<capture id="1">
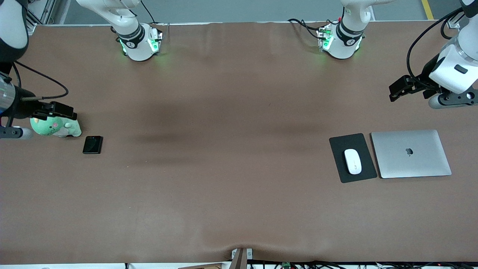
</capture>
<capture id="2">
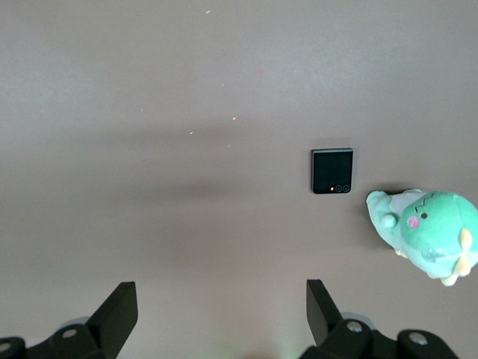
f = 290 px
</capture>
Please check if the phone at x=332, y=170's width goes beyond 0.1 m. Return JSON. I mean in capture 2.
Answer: {"value": false}
